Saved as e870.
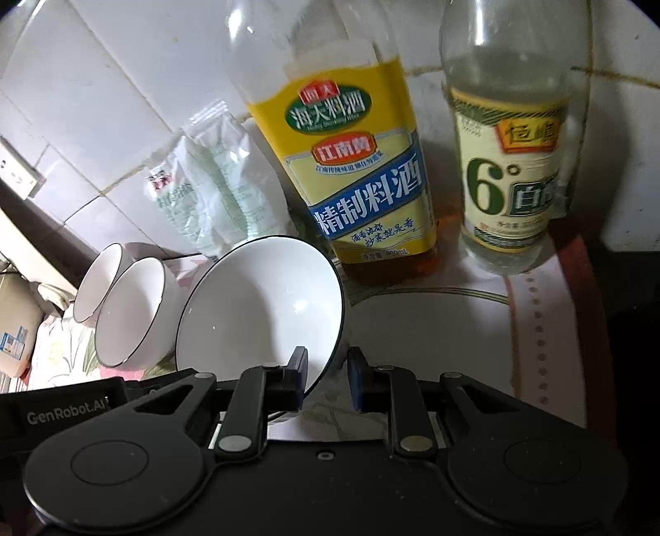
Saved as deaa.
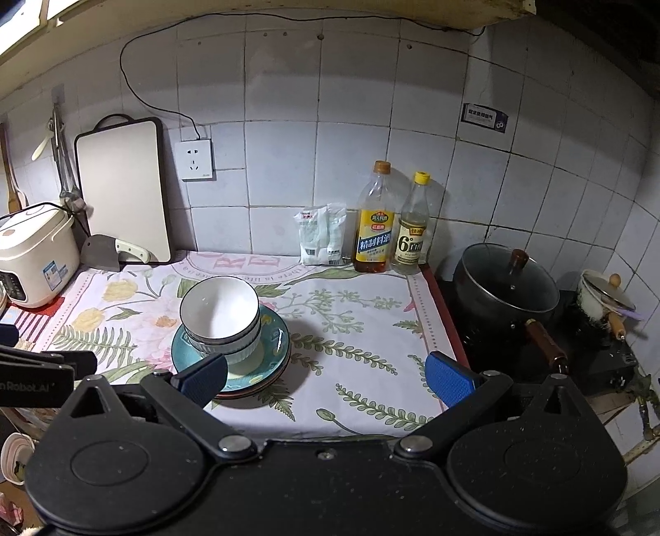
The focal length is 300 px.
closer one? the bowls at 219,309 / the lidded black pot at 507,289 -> The bowls
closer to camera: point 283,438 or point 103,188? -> Point 283,438
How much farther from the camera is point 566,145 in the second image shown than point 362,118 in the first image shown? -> 417 mm
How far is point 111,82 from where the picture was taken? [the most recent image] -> 449 mm
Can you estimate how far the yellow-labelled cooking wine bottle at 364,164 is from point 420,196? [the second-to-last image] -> 39 mm
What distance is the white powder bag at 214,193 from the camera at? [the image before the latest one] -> 209 mm
